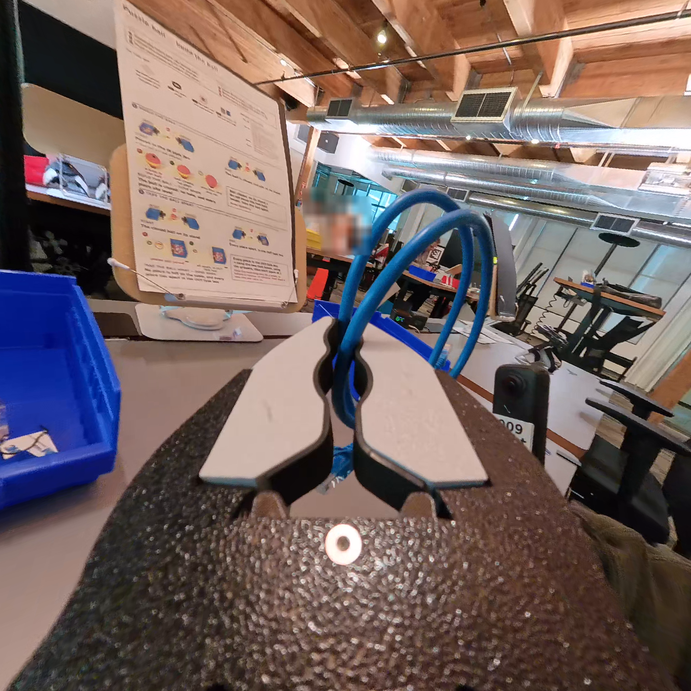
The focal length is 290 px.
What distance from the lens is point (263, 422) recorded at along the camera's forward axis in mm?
76

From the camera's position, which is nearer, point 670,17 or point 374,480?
point 374,480

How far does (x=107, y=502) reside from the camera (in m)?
0.26

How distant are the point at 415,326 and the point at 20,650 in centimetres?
110.1

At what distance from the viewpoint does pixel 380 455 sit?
0.224ft

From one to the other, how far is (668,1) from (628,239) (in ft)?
6.41

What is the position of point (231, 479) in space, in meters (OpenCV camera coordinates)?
(-0.025, 0.029, 0.063)

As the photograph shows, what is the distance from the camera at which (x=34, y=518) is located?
0.23 metres

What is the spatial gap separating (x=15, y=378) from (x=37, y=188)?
143.7 cm

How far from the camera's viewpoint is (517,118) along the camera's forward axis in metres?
3.21

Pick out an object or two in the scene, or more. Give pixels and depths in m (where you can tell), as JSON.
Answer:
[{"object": "stand", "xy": [160, 324], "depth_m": 0.559}, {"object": "blue bin", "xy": [108, 392], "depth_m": 0.257}, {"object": "blue network cable", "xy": [488, 268]}, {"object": "grey table", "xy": [168, 374], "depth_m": 0.438}]

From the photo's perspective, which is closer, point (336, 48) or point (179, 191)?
point (179, 191)

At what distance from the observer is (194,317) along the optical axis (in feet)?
2.02

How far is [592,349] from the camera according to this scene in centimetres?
281.6

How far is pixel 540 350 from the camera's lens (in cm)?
126.1

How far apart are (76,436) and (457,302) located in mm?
383

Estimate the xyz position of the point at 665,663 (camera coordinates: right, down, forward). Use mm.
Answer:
(243, 242, 220)

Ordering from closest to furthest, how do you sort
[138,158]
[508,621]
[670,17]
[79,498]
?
[508,621] → [79,498] → [138,158] → [670,17]
